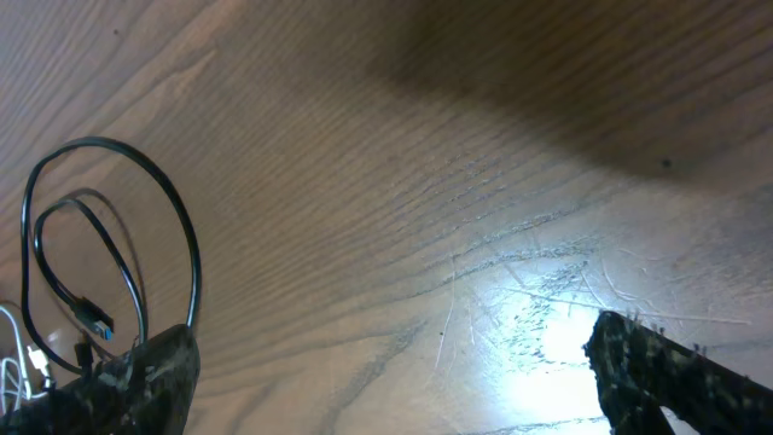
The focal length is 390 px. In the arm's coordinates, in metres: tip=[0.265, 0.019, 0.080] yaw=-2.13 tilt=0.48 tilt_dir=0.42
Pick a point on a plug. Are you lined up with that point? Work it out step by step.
Plug: at (94, 319)
Going straight down, the gripper lands at: (464, 261)
Error right in the picture ≈ -0.295 m
Error up in the picture ≈ -0.085 m
Picture right, in the arm's axes = (cos(yaw), sin(yaw)) = (cos(-2.13), sin(-2.13)) = (-0.531, -0.848)
Picture up, in the arm's axes = (-sin(yaw), cos(yaw)) = (0.848, -0.531)
Move = error right × picture right + error up × picture up = -0.295 × (-0.531, -0.848) + (-0.085) × (0.848, -0.531) = (0.085, 0.295) m
Target = tip + move = (0.265, 0.019) + (0.085, 0.295) = (0.350, 0.314) m
Length of the move = √(0.085² + 0.295²) = 0.307 m
Lined up (within 0.02 m)? 0.307 ≥ 0.02, so no
